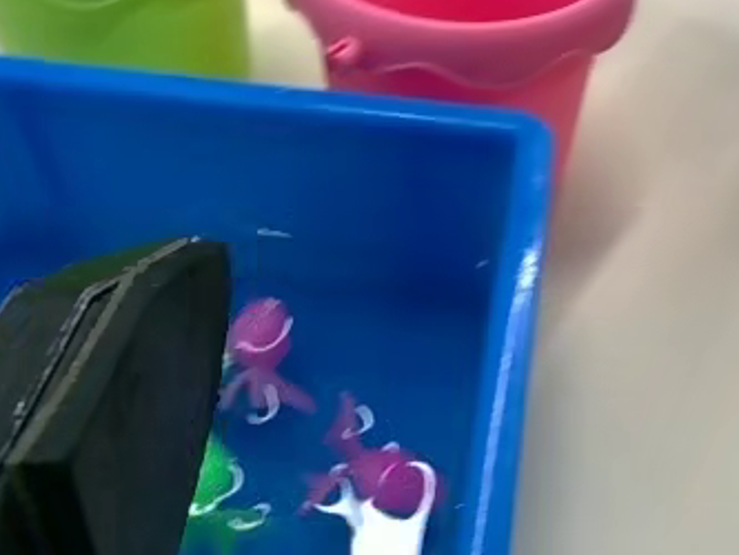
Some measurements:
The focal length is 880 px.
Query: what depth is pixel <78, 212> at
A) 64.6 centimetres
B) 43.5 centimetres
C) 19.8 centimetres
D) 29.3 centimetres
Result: D) 29.3 centimetres
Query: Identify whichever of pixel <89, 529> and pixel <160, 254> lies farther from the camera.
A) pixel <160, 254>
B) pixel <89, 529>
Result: A) pixel <160, 254>
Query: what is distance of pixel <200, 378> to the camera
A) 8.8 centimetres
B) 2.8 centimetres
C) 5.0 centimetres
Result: A) 8.8 centimetres
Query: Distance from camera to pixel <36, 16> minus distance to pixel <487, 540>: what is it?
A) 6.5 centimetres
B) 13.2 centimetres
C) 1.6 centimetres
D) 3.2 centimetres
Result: B) 13.2 centimetres
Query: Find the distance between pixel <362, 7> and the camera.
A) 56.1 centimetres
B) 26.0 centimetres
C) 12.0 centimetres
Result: B) 26.0 centimetres
